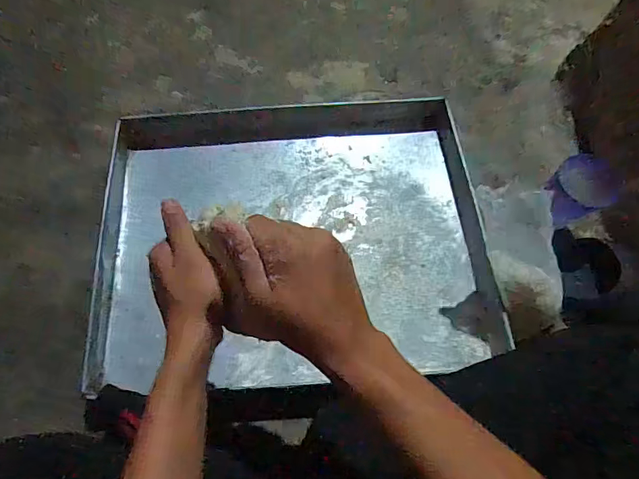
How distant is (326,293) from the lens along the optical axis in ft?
1.03

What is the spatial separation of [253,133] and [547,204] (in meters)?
0.45

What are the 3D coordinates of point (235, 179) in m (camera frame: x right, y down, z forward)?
(-0.131, -0.094, 0.685)

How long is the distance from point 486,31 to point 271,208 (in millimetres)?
522

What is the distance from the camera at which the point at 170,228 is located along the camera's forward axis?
0.40 m

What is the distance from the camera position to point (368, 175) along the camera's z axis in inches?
26.99

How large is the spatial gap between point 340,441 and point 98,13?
0.89 metres

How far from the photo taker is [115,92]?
747 millimetres

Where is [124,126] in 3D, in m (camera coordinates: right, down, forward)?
(-0.293, -0.170, 0.652)

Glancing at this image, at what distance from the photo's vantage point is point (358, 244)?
0.64m

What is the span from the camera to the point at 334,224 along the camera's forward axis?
0.65 metres

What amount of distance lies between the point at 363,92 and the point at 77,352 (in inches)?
24.55

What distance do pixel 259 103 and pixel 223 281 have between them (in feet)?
1.47

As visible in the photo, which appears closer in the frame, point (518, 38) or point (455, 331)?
point (455, 331)

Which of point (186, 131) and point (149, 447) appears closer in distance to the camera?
point (149, 447)

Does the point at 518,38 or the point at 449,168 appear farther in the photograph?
the point at 518,38

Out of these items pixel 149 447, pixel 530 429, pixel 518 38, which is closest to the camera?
pixel 149 447

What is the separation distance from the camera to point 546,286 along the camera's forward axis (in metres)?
0.53

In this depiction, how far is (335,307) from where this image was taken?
314mm

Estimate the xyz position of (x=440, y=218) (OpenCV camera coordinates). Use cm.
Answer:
(17.7, -3.0, 66.1)

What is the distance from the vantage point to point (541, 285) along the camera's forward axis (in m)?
0.54

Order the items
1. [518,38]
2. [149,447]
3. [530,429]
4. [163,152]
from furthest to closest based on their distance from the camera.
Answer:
[518,38] → [163,152] → [530,429] → [149,447]

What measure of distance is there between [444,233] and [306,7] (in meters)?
0.52
